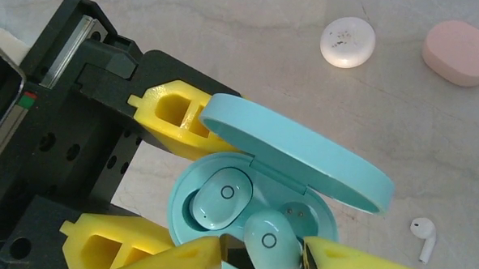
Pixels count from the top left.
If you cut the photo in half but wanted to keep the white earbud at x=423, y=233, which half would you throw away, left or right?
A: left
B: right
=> A: left
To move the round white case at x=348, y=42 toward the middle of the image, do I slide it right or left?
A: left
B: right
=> A: left
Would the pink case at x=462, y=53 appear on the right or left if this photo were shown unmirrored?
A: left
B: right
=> B: right
